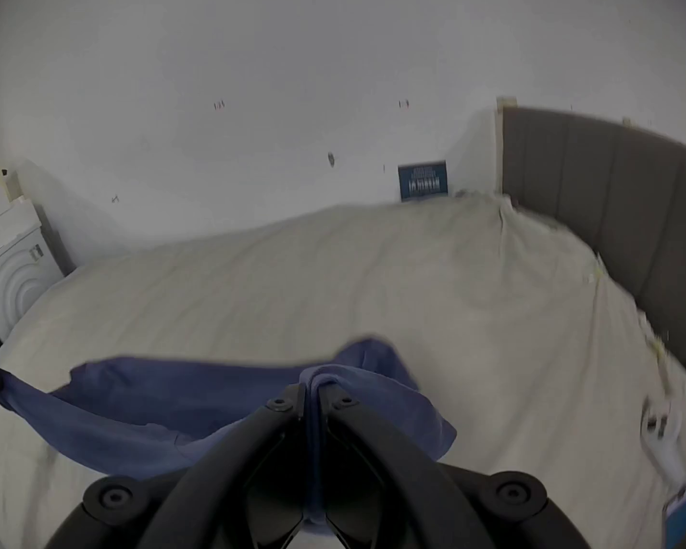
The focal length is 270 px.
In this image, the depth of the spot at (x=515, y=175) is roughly 69.4 cm.
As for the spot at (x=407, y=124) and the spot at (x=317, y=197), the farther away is the spot at (x=317, y=197).
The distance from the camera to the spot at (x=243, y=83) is 71.4 cm.
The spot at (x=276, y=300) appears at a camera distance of 52.8 cm.
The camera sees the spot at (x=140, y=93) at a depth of 67.9 cm.
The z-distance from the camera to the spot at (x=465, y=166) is 87.6 cm.
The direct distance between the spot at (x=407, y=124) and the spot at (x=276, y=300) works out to 70.8 cm.
